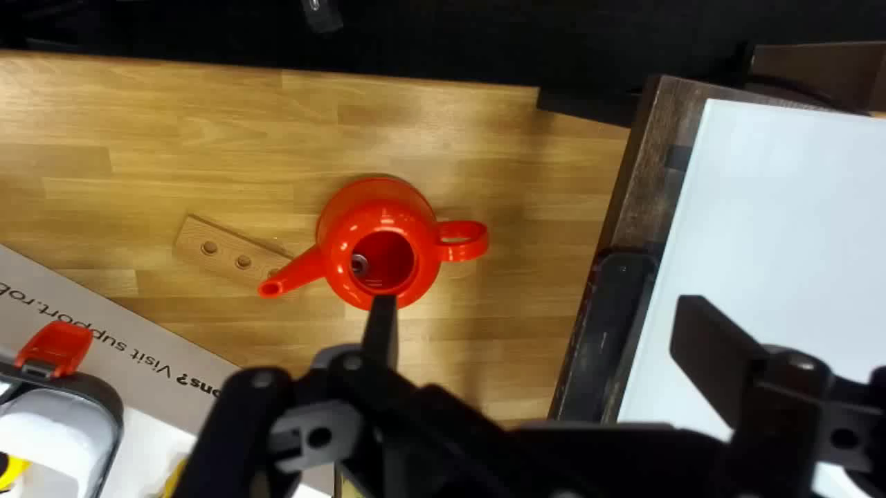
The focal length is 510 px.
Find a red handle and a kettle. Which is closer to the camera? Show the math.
Red handle: pixel (462, 250), depth ~ 39.8 cm
Kettle: pixel (379, 251), depth ~ 46.5 cm
Compare the depths: 39.8 < 46.5
Closer to the camera: red handle
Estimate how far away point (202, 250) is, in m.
0.45
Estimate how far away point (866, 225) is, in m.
0.30
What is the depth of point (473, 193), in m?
0.48
